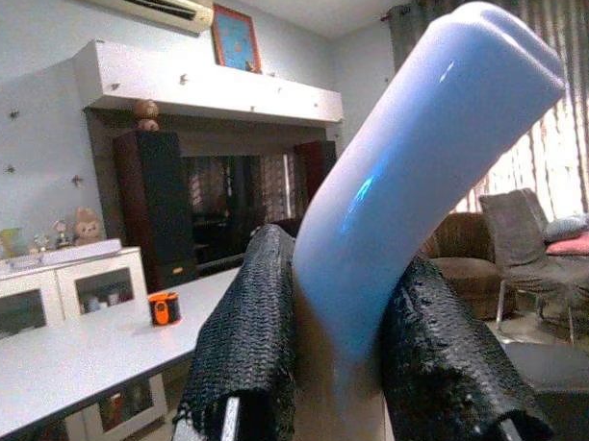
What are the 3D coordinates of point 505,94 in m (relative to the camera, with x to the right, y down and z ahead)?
(0.036, -0.021, 0.065)

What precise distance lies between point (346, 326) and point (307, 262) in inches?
0.54

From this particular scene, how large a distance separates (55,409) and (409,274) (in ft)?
2.71

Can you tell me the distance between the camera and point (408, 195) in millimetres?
68

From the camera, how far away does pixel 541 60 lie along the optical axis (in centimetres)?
6.7

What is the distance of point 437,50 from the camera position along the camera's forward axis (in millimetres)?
68

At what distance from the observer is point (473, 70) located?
64 millimetres

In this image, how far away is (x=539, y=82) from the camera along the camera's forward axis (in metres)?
0.07

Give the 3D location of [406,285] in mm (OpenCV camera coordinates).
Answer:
(20, 12, 71)

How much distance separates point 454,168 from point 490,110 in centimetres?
1.1

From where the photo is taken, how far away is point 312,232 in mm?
75

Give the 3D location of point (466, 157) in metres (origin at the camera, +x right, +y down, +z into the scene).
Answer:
(0.030, -0.011, 0.068)

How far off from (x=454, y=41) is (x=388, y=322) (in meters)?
0.05

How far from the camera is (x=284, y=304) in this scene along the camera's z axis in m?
0.07

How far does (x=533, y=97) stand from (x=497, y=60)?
10 millimetres

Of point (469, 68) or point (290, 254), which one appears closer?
point (469, 68)

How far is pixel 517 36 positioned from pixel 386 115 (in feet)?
0.08

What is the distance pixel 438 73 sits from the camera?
66 mm

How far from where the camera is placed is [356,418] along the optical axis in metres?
0.08
